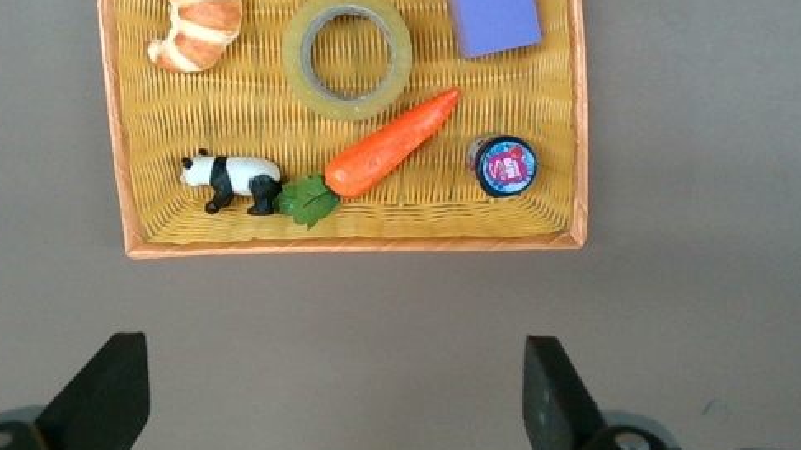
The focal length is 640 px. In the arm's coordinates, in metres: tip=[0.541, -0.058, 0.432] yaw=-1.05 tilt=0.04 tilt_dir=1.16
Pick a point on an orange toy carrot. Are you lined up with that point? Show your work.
Orange toy carrot: at (358, 167)
Spot straight below the gripper: (376, 177)
Offset right in the picture: about -0.016 m
Offset up in the picture: about 0.009 m
Picture right, in the arm's axes = (cos(yaw), sin(yaw)) = (cos(-1.05), sin(-1.05)) = (0.498, -0.867)
Picture up, in the arm's axes = (-sin(yaw), cos(yaw)) = (0.867, 0.498)
Move = offset right * picture right + offset up * picture up = -0.016 * (0.498, -0.867) + 0.009 * (0.867, 0.498) = (0.000, 0.018) m
Target = tip + move = (0.541, -0.058) + (0.000, 0.018) = (0.541, -0.040) m
Distance to move = sqrt(0.000^2 + 0.018^2) = 0.018 m
Lined up (within 0.02 m)? 0.018 < 0.02, so yes
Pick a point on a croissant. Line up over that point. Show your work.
Croissant: at (203, 2)
Spot straight below the gripper: (376, 177)
Offset right in the picture: about -0.143 m
Offset up in the picture: about 0.153 m
Picture right, in the arm's axes = (cos(yaw), sin(yaw)) = (cos(-1.05), sin(-1.05)) = (0.498, -0.867)
Picture up, in the arm's axes = (-sin(yaw), cos(yaw)) = (0.867, 0.498)
Move = offset right * picture right + offset up * picture up = -0.143 * (0.498, -0.867) + 0.153 * (0.867, 0.498) = (0.061, 0.200) m
Target = tip + move = (0.541, -0.058) + (0.061, 0.200) = (0.602, 0.142) m
Distance to move = sqrt(0.061^2 + 0.200^2) = 0.209 m
Lined up to begin with (within 0.02 m)? 0.209 >= 0.02, so no
